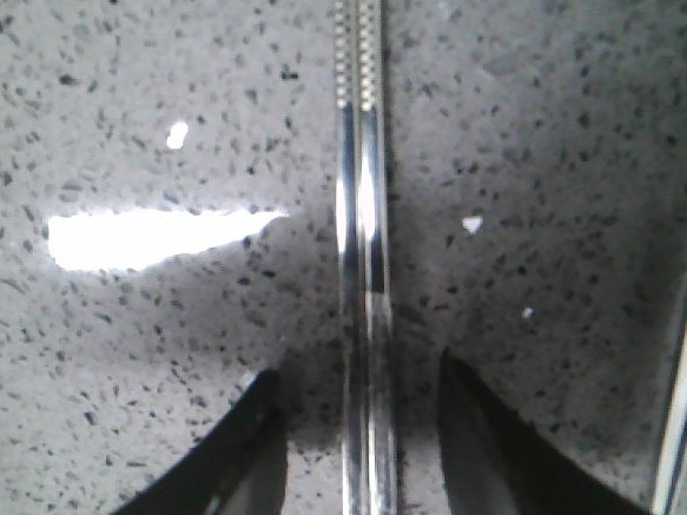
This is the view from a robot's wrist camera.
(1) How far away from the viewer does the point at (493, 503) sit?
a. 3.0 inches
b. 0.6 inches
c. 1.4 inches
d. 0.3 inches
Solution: a.
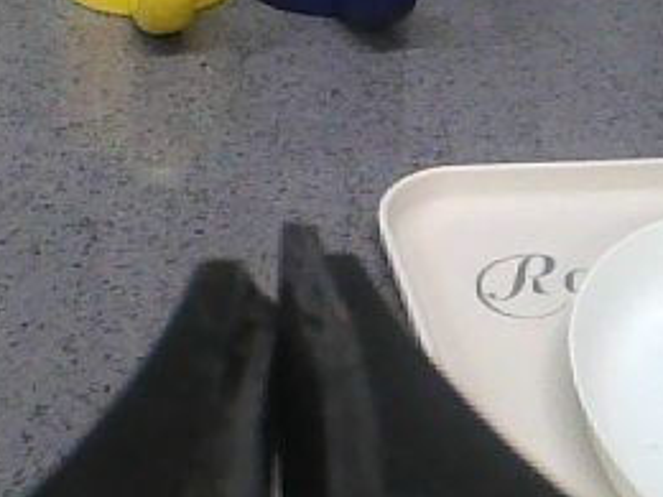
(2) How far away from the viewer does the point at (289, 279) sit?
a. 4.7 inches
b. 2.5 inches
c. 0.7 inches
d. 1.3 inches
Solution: a.
